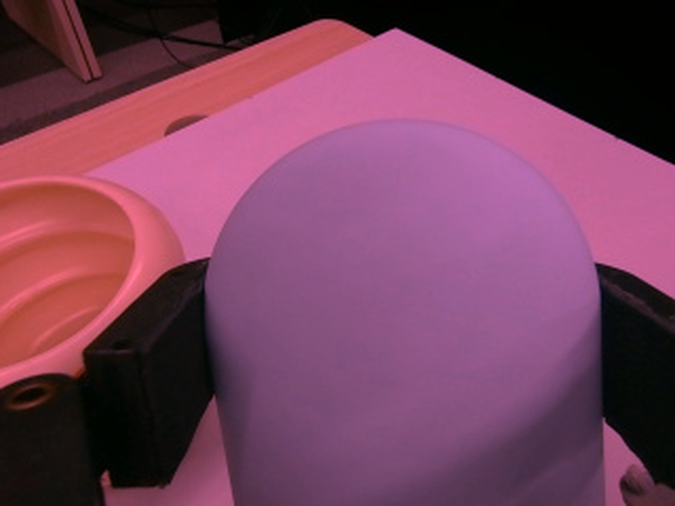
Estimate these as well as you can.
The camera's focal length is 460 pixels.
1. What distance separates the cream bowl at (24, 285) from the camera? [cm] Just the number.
20.8
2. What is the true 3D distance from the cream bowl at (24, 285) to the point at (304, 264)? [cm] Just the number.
18.8
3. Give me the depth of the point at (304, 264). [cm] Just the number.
7.7
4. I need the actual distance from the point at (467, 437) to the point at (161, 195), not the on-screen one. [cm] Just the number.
29.6
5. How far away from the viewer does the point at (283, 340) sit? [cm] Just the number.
7.7
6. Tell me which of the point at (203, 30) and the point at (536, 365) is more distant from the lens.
point at (203, 30)
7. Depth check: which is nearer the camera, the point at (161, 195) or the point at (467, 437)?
point at (467, 437)
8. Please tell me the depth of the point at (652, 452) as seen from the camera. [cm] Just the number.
7.2
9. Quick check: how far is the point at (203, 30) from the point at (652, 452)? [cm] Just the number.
205.7
